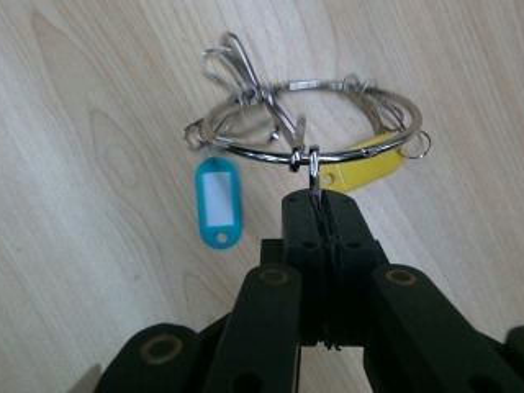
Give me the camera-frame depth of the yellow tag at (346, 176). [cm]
18.3 centimeters

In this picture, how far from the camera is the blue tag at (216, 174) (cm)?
17.7 centimeters

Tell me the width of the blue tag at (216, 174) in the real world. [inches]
0.8 inches

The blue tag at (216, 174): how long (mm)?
46 millimeters

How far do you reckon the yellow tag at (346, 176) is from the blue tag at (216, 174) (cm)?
6.5 centimeters

